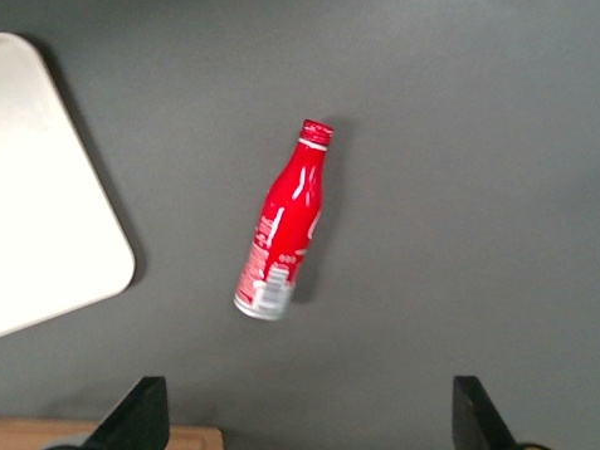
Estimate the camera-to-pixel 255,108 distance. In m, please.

0.454 m

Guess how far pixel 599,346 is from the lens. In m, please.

0.465 m

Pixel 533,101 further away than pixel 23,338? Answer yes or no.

No

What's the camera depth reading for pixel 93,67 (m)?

0.458 m

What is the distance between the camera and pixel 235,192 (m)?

0.472 m

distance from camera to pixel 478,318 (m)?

0.471 m

